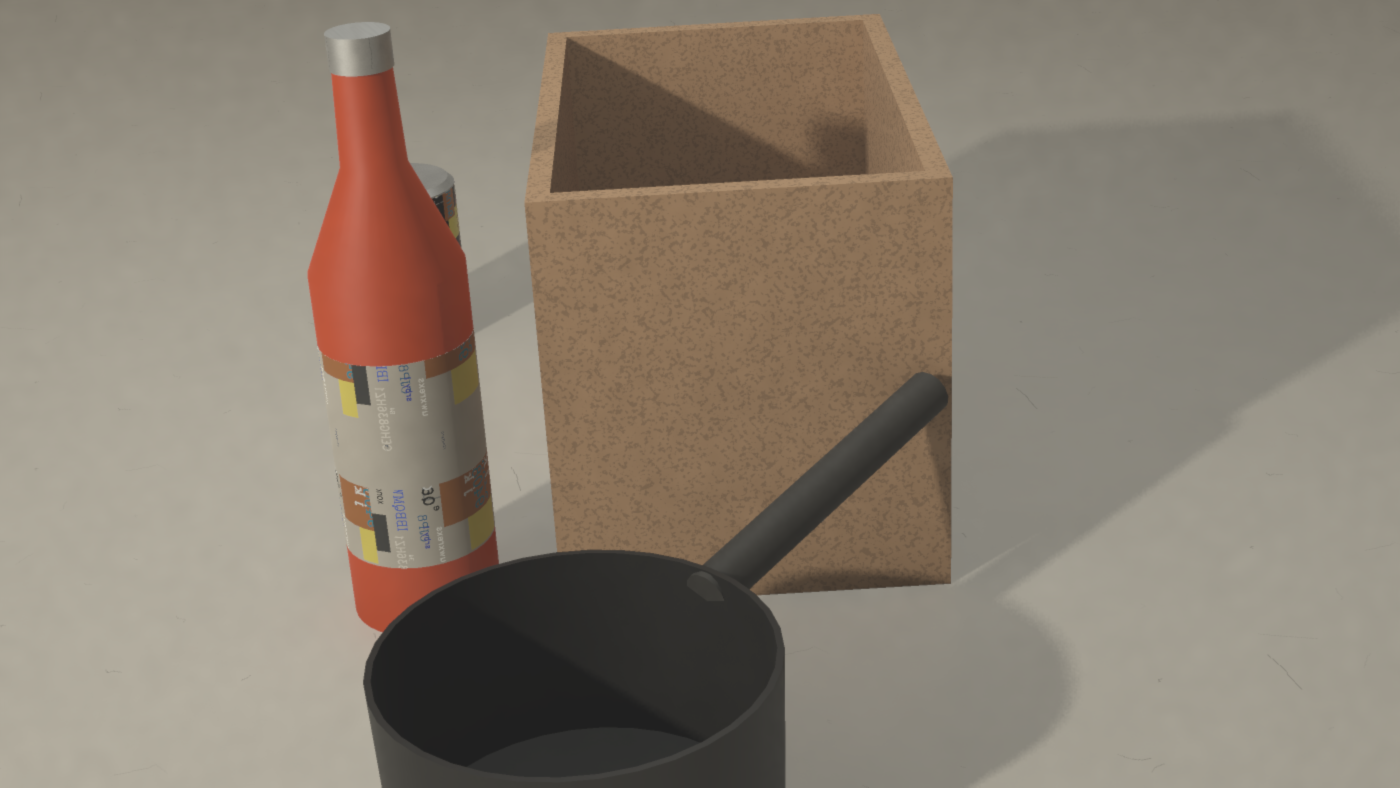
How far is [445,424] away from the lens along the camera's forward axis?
0.958 m

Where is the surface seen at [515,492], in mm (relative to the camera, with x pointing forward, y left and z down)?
(1134, 105, 56)

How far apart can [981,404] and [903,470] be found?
22.9cm

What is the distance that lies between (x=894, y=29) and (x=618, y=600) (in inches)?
47.74

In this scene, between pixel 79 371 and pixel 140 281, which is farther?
pixel 140 281

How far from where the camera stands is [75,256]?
1518 millimetres

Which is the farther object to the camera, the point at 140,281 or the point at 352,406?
the point at 140,281

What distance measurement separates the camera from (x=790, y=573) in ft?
3.327

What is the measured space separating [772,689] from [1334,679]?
0.308 metres

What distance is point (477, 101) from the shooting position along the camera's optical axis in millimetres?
1833

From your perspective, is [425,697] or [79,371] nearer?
[425,697]

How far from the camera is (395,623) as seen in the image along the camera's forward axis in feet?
2.727

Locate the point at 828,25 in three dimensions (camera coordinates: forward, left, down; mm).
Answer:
(1187, -77, -220)

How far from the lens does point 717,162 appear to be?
1.222 meters

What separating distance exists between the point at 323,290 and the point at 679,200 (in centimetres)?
17.2

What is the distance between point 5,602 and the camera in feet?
3.449

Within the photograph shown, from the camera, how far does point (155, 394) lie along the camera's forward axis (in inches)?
50.44
